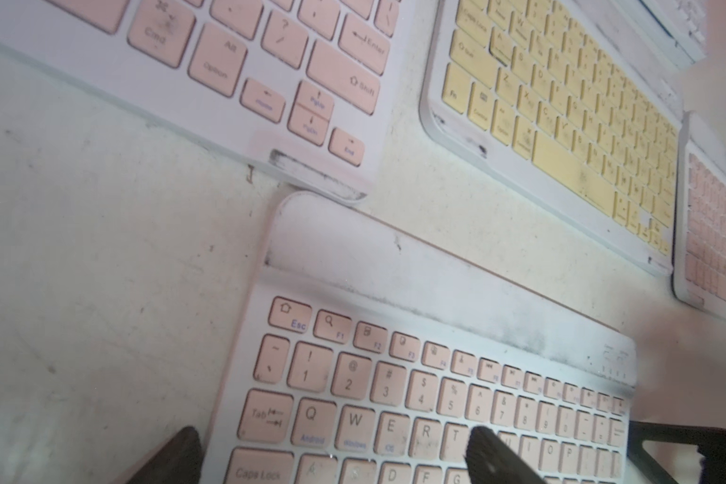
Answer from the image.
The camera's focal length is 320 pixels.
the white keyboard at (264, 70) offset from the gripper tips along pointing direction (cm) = 6.2
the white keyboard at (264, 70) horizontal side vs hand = left
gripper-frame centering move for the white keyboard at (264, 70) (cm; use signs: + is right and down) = (-2.3, -9.5)
